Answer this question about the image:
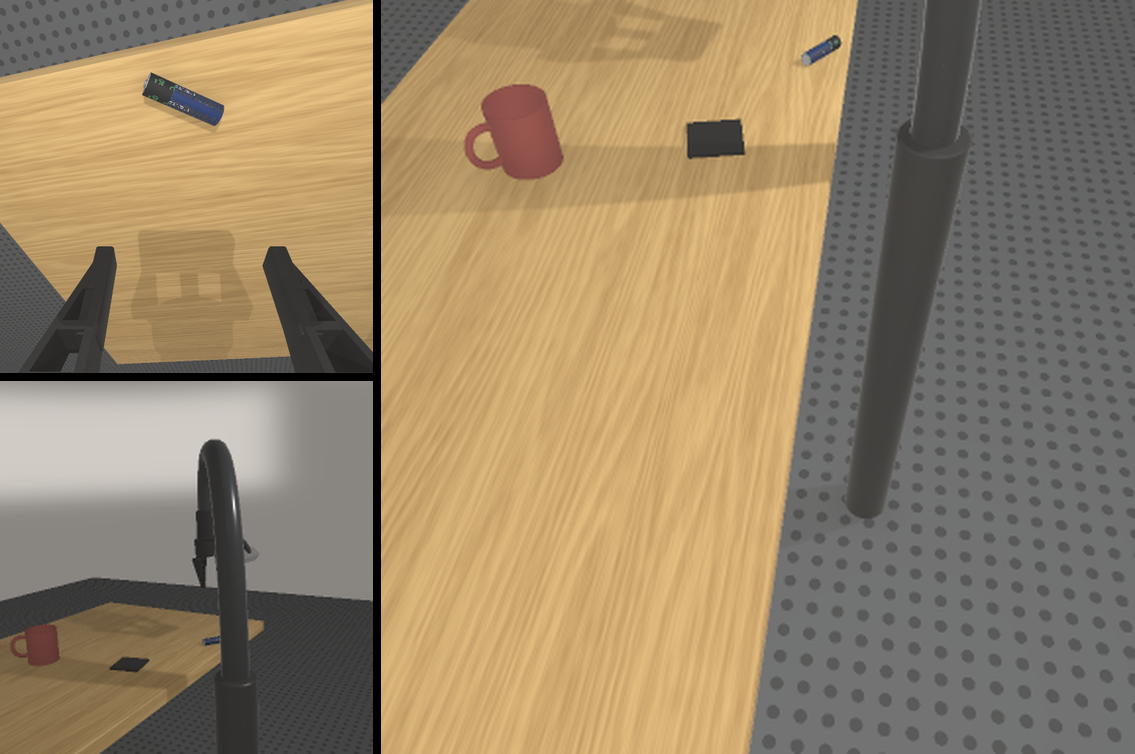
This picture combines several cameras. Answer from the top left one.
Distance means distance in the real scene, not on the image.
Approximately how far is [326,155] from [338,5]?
4.79 inches

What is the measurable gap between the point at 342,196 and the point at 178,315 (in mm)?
320

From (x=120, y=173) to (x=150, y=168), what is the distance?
0.031 meters

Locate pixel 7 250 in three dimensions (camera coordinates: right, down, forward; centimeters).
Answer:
(-118.3, 42.0, 174.4)

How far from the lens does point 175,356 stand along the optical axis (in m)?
0.588

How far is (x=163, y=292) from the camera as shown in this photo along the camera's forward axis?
0.427 m

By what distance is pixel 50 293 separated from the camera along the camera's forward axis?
82.09 inches

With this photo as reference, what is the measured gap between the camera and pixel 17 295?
2098 mm

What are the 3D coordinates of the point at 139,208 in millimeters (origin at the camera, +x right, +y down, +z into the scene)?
(-55, 25, 313)

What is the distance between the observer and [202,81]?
0.226 metres

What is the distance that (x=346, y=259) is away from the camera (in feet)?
1.257

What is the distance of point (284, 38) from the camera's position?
0.210m

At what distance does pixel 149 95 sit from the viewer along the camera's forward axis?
214 mm

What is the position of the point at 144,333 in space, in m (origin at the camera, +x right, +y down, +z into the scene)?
(-0.080, 0.272, 0.516)

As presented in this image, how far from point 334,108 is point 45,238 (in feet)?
1.126

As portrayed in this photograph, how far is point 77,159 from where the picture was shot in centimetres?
26.8

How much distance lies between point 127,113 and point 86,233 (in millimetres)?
173
